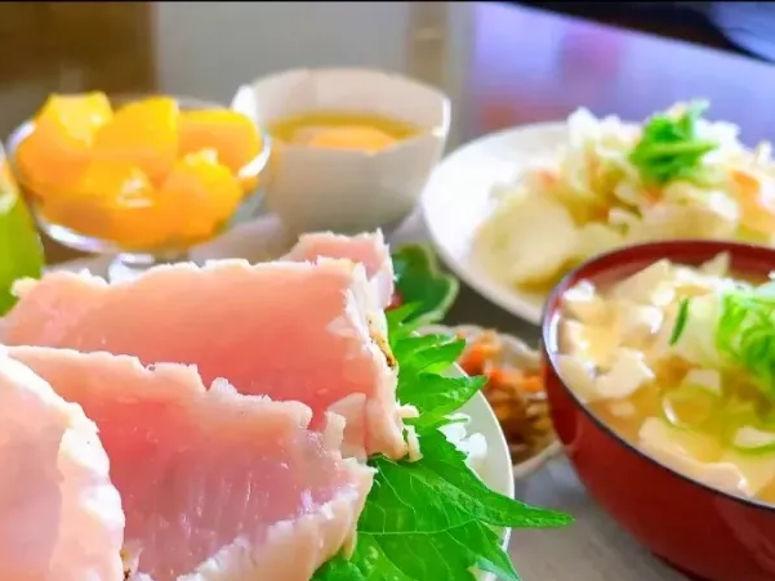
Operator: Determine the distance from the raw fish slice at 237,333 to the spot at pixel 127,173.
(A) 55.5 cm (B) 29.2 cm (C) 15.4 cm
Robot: C
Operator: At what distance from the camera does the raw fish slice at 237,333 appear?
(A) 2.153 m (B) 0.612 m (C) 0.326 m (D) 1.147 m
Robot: C
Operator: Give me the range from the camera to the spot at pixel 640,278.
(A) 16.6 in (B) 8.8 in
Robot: A
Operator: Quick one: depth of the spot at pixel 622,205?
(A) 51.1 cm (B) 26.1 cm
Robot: A
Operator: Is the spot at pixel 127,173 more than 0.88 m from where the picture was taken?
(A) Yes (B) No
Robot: B
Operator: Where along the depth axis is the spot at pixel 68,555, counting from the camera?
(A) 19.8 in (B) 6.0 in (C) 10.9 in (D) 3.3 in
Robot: C
